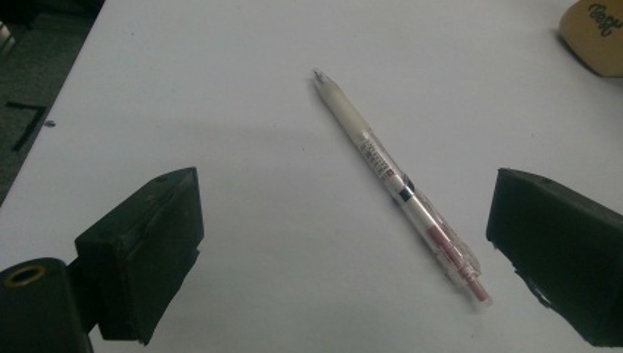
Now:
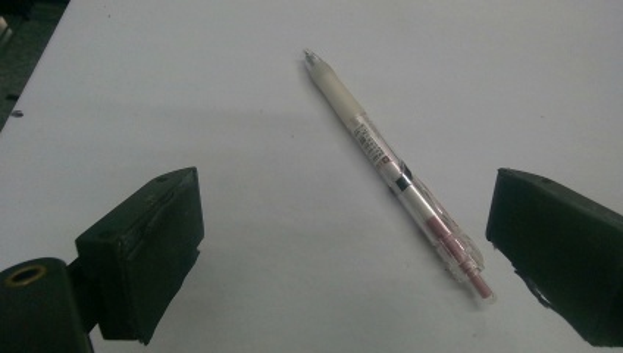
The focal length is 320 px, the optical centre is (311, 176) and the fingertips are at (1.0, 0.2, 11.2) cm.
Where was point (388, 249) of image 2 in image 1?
[392, 255]
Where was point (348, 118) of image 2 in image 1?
[355, 134]
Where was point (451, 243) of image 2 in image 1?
[451, 250]
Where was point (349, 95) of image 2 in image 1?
[356, 112]
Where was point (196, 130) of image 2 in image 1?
[213, 141]
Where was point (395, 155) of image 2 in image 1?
[399, 168]
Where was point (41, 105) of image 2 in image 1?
[72, 116]
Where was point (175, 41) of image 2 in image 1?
[194, 59]
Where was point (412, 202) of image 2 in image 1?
[414, 212]
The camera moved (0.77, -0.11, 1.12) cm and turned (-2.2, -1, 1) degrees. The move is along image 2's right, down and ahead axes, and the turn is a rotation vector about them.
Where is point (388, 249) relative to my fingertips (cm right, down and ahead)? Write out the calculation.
Same point in image 1: (392, 255)
Lens distortion: small, but there's too little parallax to triangulate reliably
Estimated depth ≈ 13.4 cm
Right of the camera = (x - centre x) × depth / focal length = (388 - 311) × 13.4 / 320 = 3.2 cm
Down from the camera = (y - centre y) × depth / focal length = (249 - 176) × 13.4 / 320 = 3.1 cm
From the fingertips = (right, down, depth) - fingertips = (3.2, 3.1, 13.4) - (1.0, 0.2, 11.2) = (2.2, 2.9, 2.2) cm
Would closing now pinch that exact spot? no
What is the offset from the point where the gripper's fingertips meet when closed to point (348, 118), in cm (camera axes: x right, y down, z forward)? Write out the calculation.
Same point in image 1: (355, 134)
Lens distortion: small
With the camera's turn undone = (355, 134) rotated by (2.2, 1, -1) degrees = (360, 120)
Shift in x = 360 - 348 = 12 px
Pixels from centre = 360 - 311 = 49 px
Depth = (focal length × move right - pixels from centre × move ahead) / shift = (320 × 0.77 - 49 × 1.12) / 12 = (246.4 - 54.88) / 12 = 191.52 / 12 = 16.0 cm
Right of the camera = (x - centre x) × depth / focal length = (348 - 311) × 16.0 / 320 = 1.9 cm
Down from the camera = (y - centre y) × depth / focal length = (118 - 176) × 16.0 / 320 = -2.9 cm
From the fingertips = (right, down, depth) - fingertips = (1.9, -2.9, 16.0) - (1.0, 0.2, 11.2) = (0.9, -3.1, 4.8) cm
Would closing now pinch that exact spot? no
